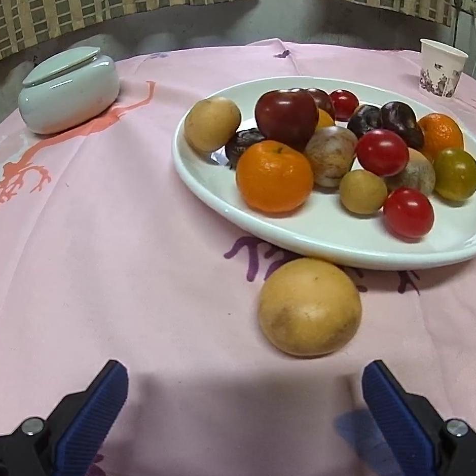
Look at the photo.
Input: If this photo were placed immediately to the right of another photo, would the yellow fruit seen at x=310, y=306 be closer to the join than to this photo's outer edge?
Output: No
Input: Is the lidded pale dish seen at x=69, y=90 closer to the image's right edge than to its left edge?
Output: No
